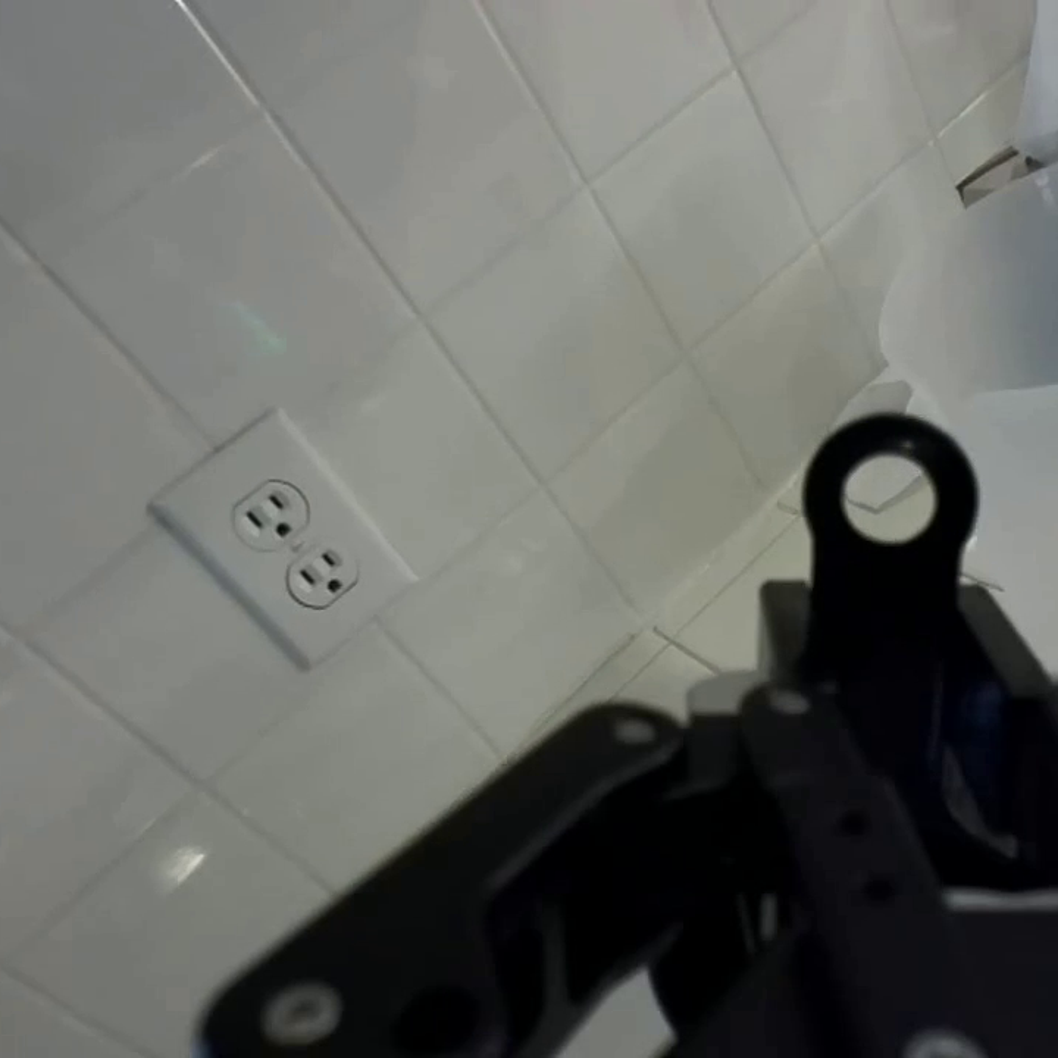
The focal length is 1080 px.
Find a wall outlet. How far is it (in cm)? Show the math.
Pixel: (284, 538)
Edges: (213, 456), (358, 630)
Apparent size = sqrt((358 - 213)**2 + (630 - 456)**2) = 226 px
True size ~ 11.2 cm
Depth = focal length * true size / apparent size = 1080 * 11.2 / 226 = 53.5 cm
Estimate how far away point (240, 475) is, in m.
0.489
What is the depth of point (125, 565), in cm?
47.3
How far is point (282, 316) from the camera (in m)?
0.483
